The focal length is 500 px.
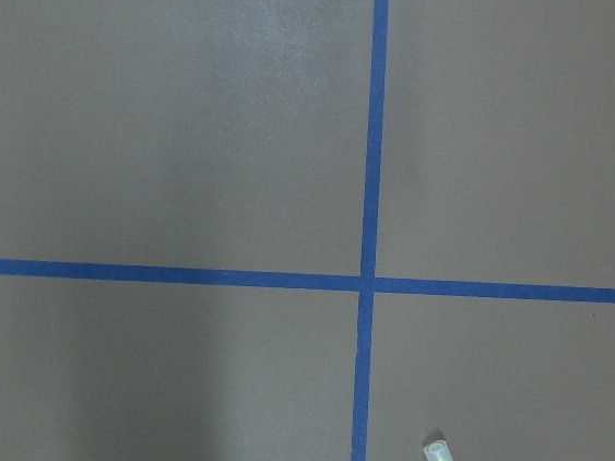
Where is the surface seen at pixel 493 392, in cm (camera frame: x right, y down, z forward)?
(12.4, 10.9, 33.8)

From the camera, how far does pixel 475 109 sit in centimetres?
34.4

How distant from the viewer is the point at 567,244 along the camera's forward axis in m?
0.35

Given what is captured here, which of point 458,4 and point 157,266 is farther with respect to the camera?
point 458,4

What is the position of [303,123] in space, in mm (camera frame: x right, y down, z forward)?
(-3, -71, 334)

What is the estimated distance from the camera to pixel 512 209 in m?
0.34

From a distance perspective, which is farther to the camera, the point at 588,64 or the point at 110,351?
the point at 588,64

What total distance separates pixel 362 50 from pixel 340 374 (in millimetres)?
216

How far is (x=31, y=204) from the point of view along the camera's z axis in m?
0.32

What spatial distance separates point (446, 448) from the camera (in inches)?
12.82

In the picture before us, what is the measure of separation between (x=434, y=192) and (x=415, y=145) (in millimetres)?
34

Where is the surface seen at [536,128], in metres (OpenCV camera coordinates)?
(0.158, -0.070, 0.347)

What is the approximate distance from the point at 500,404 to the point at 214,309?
201 mm

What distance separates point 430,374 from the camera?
1.098 feet

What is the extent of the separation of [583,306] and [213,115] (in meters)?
0.28

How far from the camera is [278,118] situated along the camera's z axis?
333 mm

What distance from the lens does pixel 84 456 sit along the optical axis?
316mm

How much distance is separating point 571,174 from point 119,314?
0.32m

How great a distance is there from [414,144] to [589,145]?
0.406 feet

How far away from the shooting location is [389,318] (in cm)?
33.4
